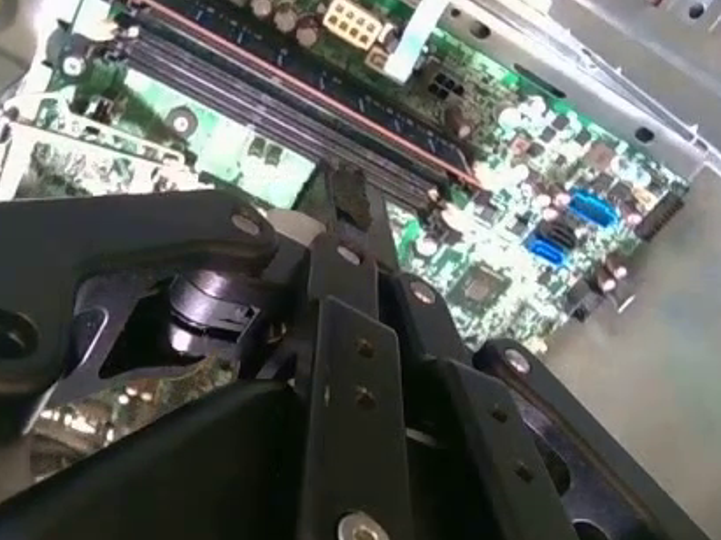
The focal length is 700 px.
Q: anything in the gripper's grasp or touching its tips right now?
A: can't tell, the fingers block the view
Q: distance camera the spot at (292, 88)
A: 8.8 inches.
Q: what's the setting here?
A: The gripper is over a green circuit board mounted in a grey metal chassis.
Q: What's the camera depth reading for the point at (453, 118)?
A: 10.2 inches.
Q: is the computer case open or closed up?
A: open, board exposed
